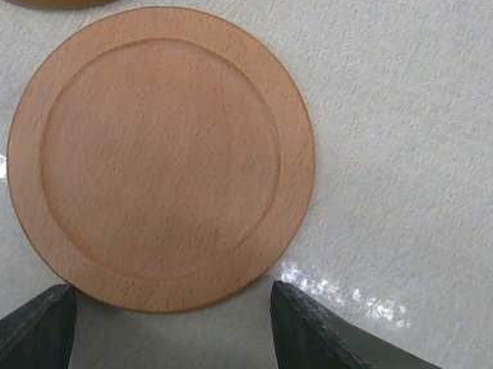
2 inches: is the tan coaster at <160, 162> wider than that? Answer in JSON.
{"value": true}
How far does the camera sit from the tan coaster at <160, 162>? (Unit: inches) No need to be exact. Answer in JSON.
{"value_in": 6}
